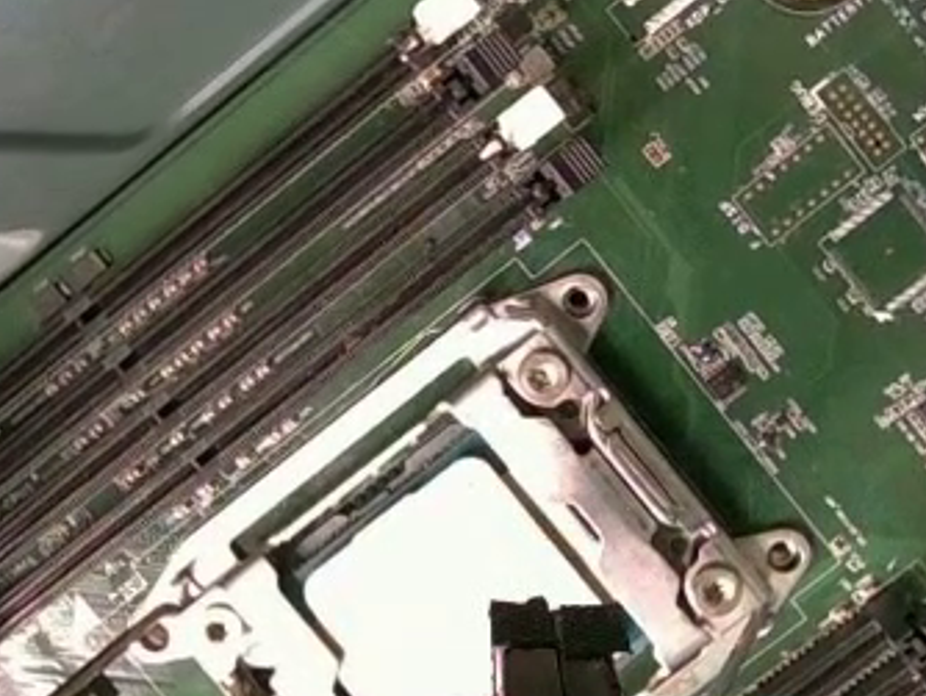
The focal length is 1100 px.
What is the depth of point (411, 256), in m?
0.183
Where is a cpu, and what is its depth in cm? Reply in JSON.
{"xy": [406, 580], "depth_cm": 18.0}
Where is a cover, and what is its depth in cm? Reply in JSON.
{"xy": [575, 428], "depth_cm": 18.2}
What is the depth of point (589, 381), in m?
0.180
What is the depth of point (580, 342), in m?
0.183
